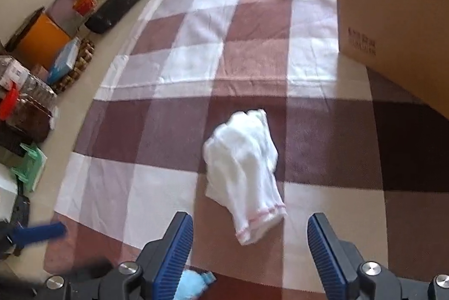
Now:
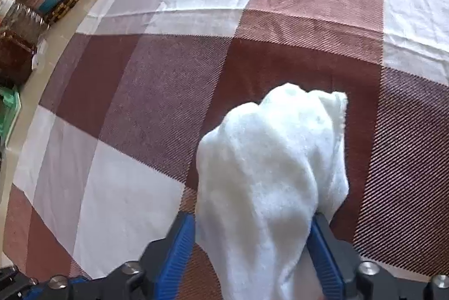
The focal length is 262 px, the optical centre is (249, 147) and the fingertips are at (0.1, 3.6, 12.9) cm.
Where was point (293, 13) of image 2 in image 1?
[240, 78]
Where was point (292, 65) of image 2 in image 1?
[243, 105]
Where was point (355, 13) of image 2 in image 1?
[272, 71]
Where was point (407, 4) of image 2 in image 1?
[301, 58]
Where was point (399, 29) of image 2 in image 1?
[296, 74]
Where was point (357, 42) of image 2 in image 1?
[273, 87]
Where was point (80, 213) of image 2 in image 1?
[127, 211]
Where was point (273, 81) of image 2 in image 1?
[234, 112]
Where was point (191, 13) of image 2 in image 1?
[182, 83]
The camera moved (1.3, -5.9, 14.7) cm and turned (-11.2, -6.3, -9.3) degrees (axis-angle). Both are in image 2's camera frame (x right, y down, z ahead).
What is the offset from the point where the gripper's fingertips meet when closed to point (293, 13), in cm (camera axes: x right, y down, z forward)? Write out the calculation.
In image 1: (240, 78)
Lens distortion: too large to triangulate
Depth ≈ 16.4 cm
Right of the camera ≈ 3.1 cm
Down from the camera ≈ -9.3 cm
From the fingertips = (right, down, depth) - fingertips = (3.1, -9.3, 16.4) - (0.1, 3.6, 12.9) = (3.0, -12.9, 3.5) cm
If I closed now, would that point be between the fingertips? no
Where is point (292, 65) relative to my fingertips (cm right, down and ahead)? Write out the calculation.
In image 1: (243, 105)
Lens distortion: too large to triangulate
Depth ≈ 15.3 cm
Right of the camera ≈ 2.6 cm
Down from the camera ≈ -5.0 cm
From the fingertips = (right, down, depth) - fingertips = (2.6, -5.0, 15.3) - (0.1, 3.6, 12.9) = (2.5, -8.6, 2.4) cm
If I closed now, would that point be between the fingertips? no
